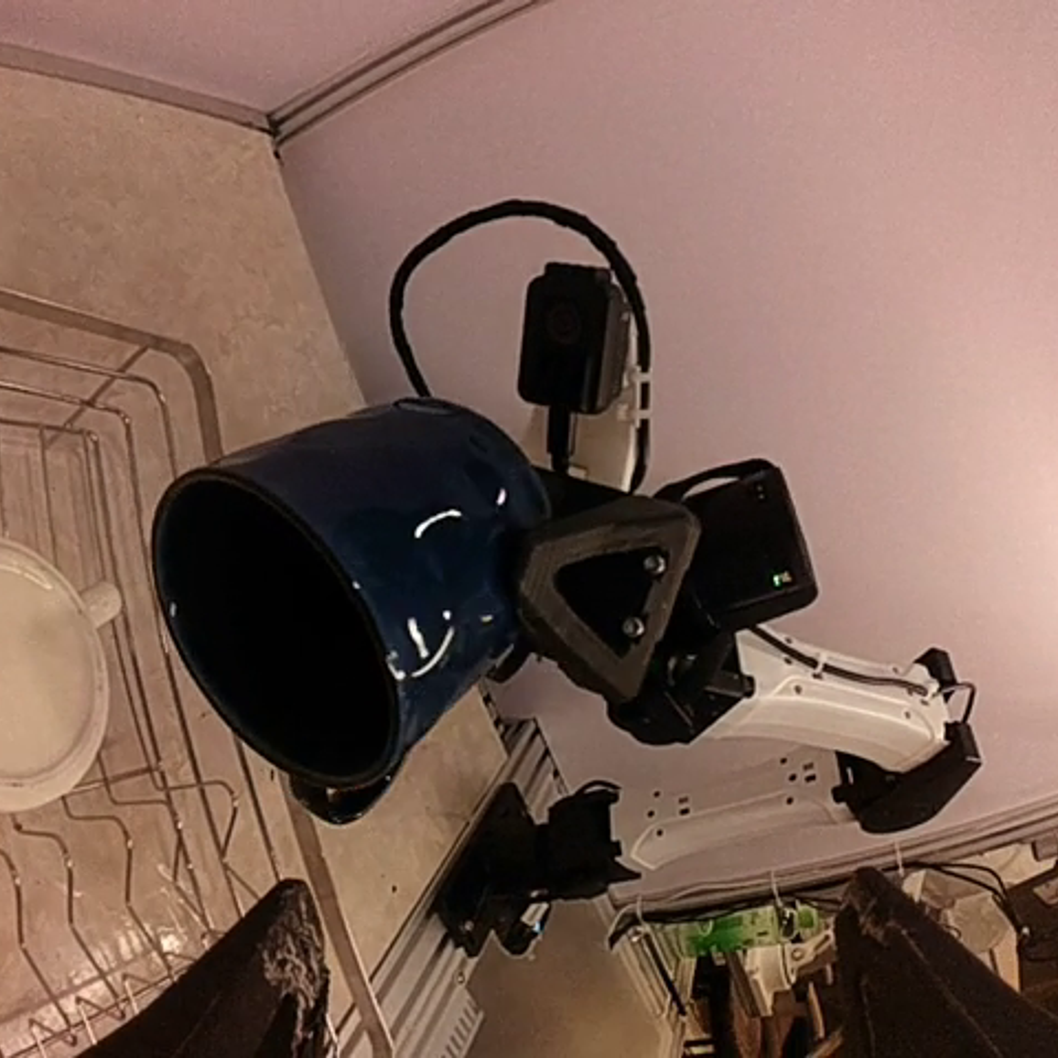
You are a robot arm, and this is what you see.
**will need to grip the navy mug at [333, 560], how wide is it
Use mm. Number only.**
110

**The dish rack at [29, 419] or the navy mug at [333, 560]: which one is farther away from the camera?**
dish rack

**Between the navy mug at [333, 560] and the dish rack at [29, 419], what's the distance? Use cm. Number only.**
34.4

